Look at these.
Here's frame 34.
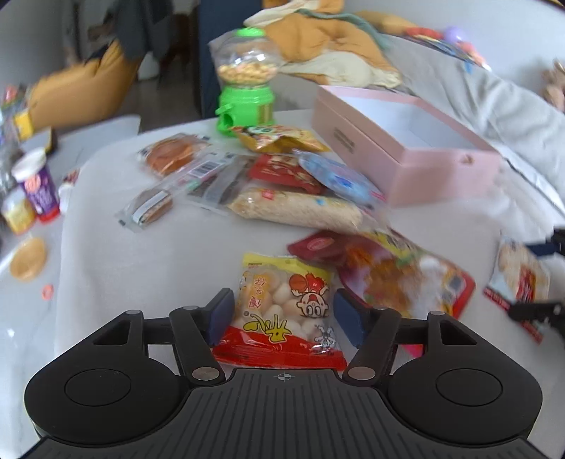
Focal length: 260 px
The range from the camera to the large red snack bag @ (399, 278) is 15.8 cm.
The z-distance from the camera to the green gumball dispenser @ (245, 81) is 28.9 cm.
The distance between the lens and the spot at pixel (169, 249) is 18.8 cm.
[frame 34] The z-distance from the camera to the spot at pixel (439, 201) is 26.4 cm.
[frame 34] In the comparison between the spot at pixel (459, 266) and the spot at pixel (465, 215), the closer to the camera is the spot at pixel (459, 266).
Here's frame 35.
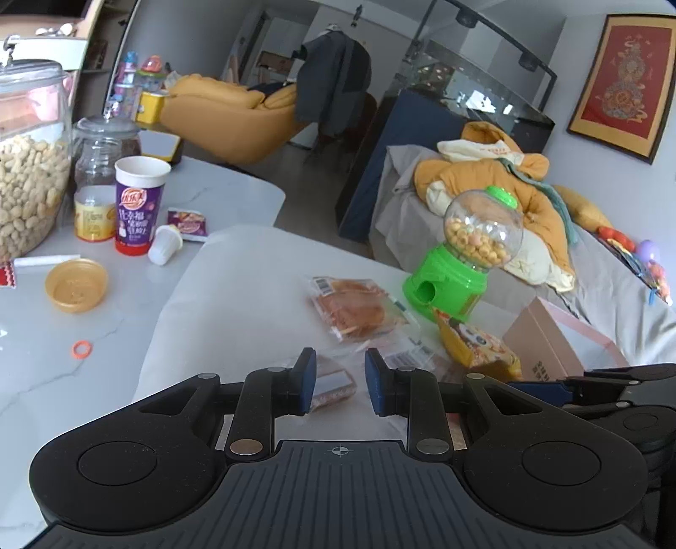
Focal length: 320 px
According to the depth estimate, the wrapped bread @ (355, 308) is 23.9 cm from the camera.
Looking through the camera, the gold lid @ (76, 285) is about 27.6 cm away.
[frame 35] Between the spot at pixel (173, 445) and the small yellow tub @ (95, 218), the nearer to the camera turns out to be the spot at pixel (173, 445).
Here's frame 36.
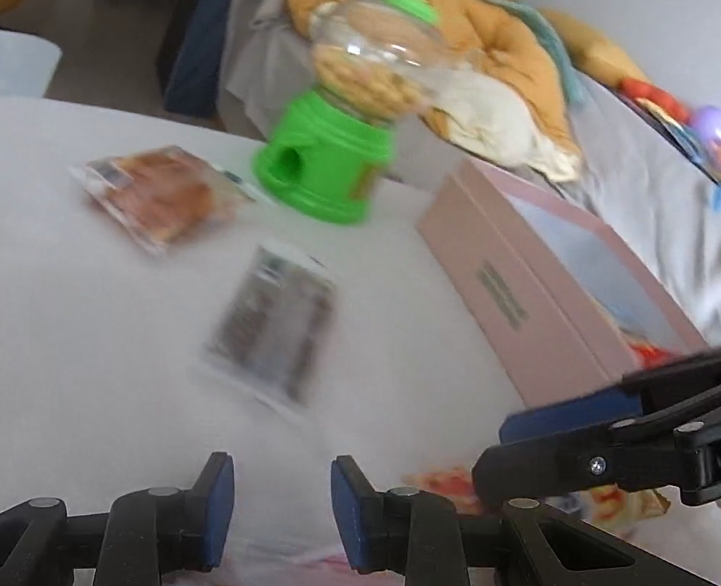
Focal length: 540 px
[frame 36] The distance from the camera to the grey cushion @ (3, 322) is 15.8 cm.
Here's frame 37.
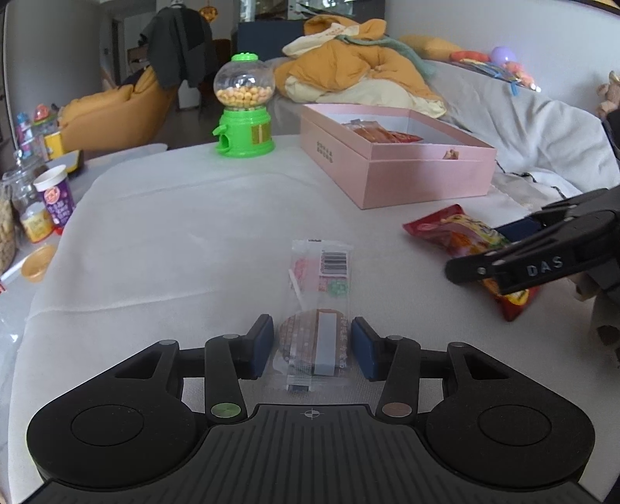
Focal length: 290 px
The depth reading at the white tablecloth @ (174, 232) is 23.5 cm.
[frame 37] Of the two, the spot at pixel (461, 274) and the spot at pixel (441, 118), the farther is the spot at pixel (441, 118).
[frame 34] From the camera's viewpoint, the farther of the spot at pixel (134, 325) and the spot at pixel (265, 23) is the spot at pixel (265, 23).
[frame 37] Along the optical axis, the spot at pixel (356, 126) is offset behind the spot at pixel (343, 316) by 14.5 cm.
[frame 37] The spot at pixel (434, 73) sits 102.3 cm from the camera.
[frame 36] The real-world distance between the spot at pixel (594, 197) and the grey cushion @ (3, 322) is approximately 123.1 cm.
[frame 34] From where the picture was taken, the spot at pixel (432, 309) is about 14.3 cm away.
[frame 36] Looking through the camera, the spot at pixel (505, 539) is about 8.8 cm away.
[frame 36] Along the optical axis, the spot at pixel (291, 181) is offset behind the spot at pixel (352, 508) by 21.9 cm.
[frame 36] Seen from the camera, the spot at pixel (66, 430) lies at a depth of 14.4 cm.
